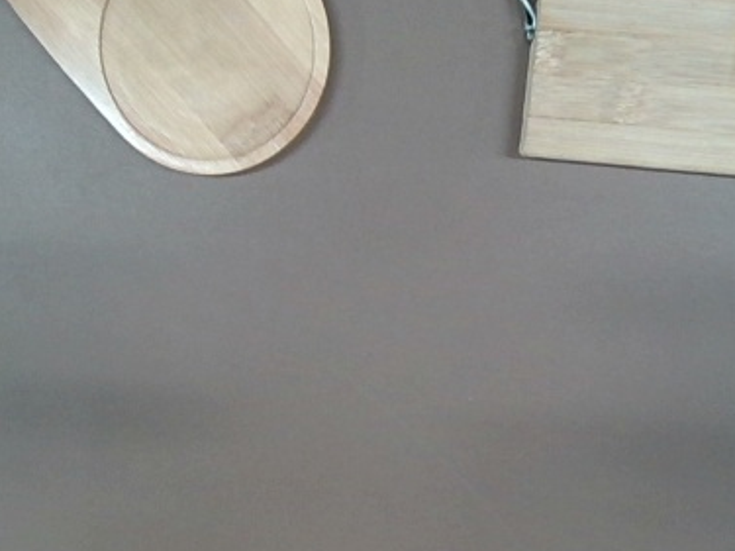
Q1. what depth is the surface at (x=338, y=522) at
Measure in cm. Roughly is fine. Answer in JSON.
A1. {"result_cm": 47}

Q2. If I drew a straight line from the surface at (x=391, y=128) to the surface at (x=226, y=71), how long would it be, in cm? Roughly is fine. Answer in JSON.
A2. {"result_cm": 10}

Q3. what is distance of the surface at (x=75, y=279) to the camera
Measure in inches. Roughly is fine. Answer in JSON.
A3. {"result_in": 18}

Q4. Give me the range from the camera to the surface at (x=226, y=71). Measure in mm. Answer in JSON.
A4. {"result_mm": 435}

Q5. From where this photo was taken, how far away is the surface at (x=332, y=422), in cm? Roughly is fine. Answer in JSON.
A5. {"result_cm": 46}

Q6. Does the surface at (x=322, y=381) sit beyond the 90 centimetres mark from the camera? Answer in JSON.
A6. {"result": false}

